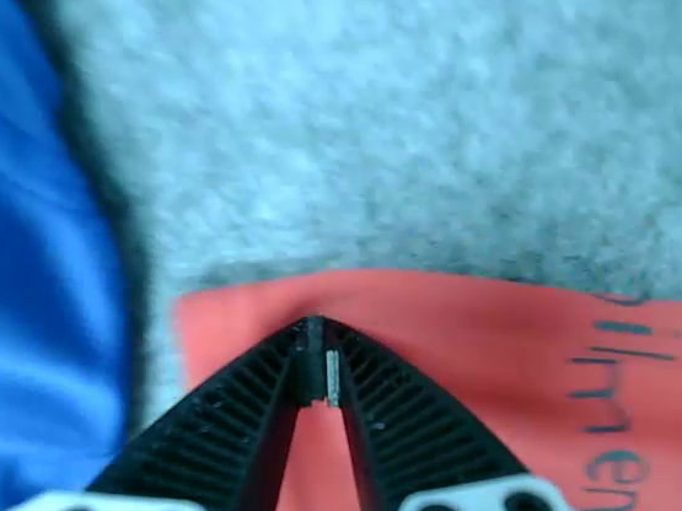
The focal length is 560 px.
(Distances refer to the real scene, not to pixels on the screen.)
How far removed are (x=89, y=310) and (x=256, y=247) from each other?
37 mm

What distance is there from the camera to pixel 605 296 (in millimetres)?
120

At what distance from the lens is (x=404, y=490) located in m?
0.082

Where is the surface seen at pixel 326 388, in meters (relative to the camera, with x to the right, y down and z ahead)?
(-0.003, 0.029, 0.121)

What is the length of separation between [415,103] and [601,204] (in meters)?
0.042

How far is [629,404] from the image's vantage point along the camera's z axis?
0.132 meters

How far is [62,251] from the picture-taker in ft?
0.363

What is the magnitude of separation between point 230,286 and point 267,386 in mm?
22

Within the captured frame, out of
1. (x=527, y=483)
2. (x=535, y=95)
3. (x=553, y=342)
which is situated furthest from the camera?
(x=553, y=342)

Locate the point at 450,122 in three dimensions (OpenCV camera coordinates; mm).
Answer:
(20, -25, 104)

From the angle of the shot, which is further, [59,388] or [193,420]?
[59,388]

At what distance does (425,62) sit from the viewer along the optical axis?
0.327ft

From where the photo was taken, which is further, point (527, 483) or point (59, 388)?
point (59, 388)

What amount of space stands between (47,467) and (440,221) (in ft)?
0.345

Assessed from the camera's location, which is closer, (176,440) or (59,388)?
(176,440)

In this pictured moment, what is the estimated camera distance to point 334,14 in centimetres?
9.7

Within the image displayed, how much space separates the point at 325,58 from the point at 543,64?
1.55 inches

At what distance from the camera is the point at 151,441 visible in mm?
91

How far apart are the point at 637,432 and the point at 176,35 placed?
13.3 centimetres

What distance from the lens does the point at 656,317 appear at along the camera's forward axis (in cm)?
12.2

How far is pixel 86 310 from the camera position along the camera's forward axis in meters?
0.116

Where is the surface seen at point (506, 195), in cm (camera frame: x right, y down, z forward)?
(3.2, -1.2, 10.9)

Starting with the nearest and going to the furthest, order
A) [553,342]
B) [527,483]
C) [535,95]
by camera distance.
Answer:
[527,483] < [535,95] < [553,342]
